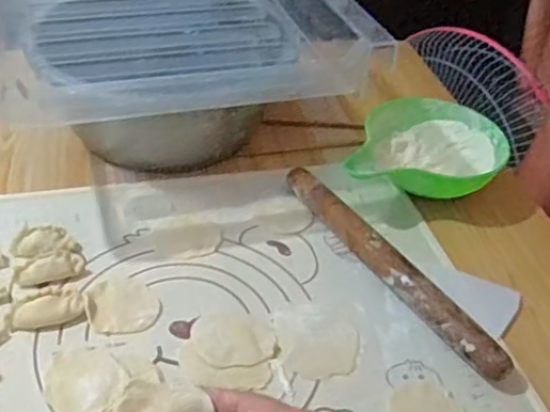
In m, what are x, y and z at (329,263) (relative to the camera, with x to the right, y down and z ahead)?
(0.051, 0.054, 0.611)

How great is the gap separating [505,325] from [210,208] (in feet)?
0.969

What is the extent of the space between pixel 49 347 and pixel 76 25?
0.364 metres

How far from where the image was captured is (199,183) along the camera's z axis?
27.05 inches

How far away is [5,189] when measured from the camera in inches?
25.47

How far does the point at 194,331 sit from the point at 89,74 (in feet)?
0.903

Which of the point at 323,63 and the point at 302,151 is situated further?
the point at 302,151

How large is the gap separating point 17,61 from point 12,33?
0.268 ft

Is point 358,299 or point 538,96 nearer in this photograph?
point 358,299

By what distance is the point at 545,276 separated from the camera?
62.6 centimetres

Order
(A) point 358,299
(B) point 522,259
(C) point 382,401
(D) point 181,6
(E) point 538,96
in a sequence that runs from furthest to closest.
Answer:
(E) point 538,96, (D) point 181,6, (B) point 522,259, (A) point 358,299, (C) point 382,401

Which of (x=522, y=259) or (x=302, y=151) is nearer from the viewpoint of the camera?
(x=522, y=259)

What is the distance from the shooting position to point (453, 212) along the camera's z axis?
688 millimetres

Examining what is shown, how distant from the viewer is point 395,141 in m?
0.741

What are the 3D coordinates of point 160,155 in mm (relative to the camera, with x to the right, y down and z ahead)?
(-121, -54, 669)

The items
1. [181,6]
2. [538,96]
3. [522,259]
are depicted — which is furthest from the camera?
[538,96]

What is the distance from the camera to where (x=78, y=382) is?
1.576ft

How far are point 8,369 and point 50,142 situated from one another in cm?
30.2

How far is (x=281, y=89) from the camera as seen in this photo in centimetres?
60.9

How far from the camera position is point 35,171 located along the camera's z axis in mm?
671

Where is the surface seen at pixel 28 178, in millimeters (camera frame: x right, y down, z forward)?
(-261, -29, 662)

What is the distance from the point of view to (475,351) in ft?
1.693

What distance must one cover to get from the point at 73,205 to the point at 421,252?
0.347m
